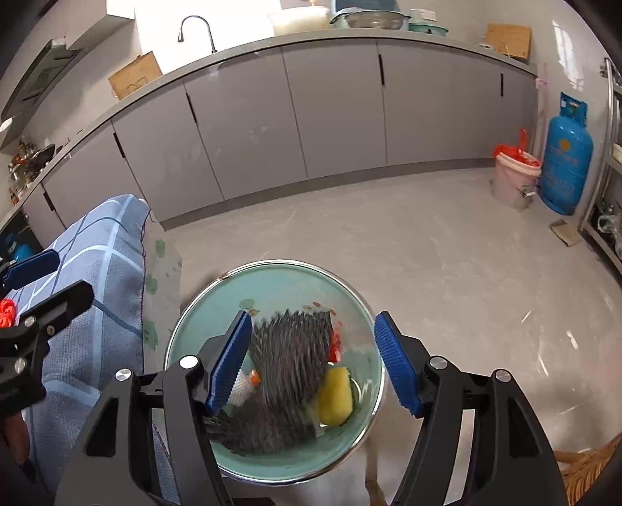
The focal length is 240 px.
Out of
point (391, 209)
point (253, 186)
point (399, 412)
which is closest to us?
point (399, 412)

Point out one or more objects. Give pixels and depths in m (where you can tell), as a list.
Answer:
- blue gas cylinder [566,156]
- green basin [280,280]: 0.266 m
- pink bucket [513,179]

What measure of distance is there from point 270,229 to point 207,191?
1.299 feet

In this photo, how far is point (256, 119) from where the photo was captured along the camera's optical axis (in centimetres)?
88.2

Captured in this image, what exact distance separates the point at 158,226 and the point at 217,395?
62.9 centimetres

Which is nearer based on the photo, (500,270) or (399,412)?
(399,412)

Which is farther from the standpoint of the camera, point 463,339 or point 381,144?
point 381,144

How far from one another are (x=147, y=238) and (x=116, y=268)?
263mm

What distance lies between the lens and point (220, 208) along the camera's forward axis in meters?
1.15

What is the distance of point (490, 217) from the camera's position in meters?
0.83

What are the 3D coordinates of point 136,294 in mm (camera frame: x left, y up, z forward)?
(222, -50, 243)

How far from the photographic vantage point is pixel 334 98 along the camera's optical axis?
0.86 m

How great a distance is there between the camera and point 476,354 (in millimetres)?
487

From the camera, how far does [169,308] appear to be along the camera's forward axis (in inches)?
16.74

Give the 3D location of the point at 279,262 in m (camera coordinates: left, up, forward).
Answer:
(0.034, -0.007, 0.253)

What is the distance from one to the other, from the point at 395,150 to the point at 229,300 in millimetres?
1101

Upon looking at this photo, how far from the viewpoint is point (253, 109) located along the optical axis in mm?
848

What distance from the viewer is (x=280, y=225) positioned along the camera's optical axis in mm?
1019
